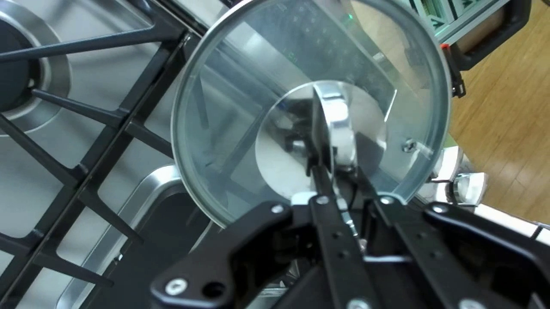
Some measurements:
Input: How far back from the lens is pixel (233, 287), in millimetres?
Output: Around 86 mm.
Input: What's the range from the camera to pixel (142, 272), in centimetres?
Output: Around 37.5 cm.
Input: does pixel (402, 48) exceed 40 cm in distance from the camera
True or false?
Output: False.
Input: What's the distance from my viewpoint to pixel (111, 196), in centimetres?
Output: Around 36.6 cm.
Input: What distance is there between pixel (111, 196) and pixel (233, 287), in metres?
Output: Around 0.333 m.
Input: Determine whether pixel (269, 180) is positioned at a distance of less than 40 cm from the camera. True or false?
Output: True.
